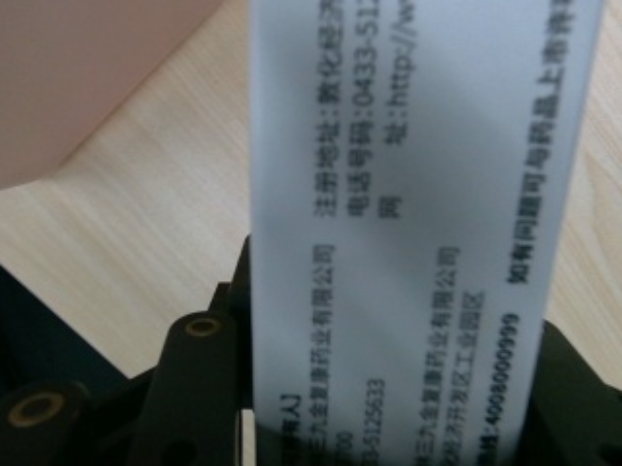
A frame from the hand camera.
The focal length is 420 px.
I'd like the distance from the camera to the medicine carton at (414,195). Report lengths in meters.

0.053 m

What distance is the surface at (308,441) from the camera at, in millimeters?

64 mm

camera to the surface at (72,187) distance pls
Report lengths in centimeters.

20.5 cm

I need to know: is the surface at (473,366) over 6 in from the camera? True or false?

false

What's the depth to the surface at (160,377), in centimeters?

6.6 cm

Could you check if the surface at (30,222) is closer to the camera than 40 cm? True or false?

true

